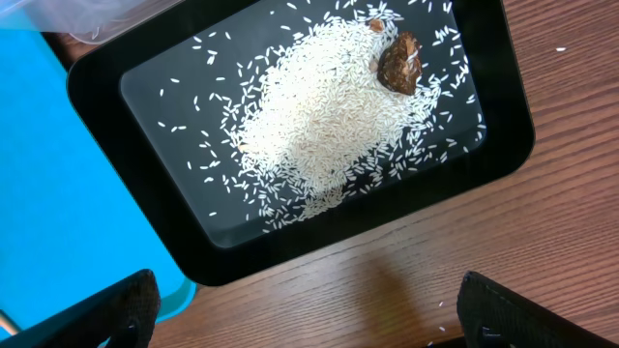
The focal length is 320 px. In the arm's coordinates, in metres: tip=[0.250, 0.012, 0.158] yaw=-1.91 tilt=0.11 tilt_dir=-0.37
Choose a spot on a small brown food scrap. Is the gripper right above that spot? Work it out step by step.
Small brown food scrap: pixel (400, 62)
Going straight down, the gripper lands at: (307, 153)
Error right in the image ≈ 0.060 m
Error up in the image ≈ 0.069 m
Image right, in the arm's axes = (cos(yaw), sin(yaw)) = (cos(-1.91), sin(-1.91)) = (-0.333, -0.943)
Image up, in the arm's axes = (-sin(yaw), cos(yaw)) = (0.943, -0.333)
Move = error right × image right + error up × image up = 0.060 × (-0.333, -0.943) + 0.069 × (0.943, -0.333) = (0.045, -0.080) m
Goal = tip + move = (0.250, 0.012) + (0.045, -0.080) = (0.295, -0.068) m
Length of the move = √(0.045² + (-0.080)²) = 0.092 m
Lined up (within 0.02 m)? 0.092 ≥ 0.02, so no
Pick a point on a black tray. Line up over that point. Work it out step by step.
Black tray: pixel (218, 257)
Going straight down, the gripper lands at: (307, 153)
Error right in the image ≈ -0.077 m
Error up in the image ≈ -0.092 m
Image right, in the arm's axes = (cos(yaw), sin(yaw)) = (cos(-1.91), sin(-1.91)) = (-0.333, -0.943)
Image up, in the arm's axes = (-sin(yaw), cos(yaw)) = (0.943, -0.333)
Move = error right × image right + error up × image up = -0.077 × (-0.333, -0.943) + (-0.092) × (0.943, -0.333) = (-0.061, 0.103) m
Goal = tip + move = (0.250, 0.012) + (-0.061, 0.103) = (0.189, 0.115) m
Length of the move = √((-0.061)² + 0.103²) = 0.120 m
Already lined up (within 0.02 m)? 0.120 ≥ 0.02, so no
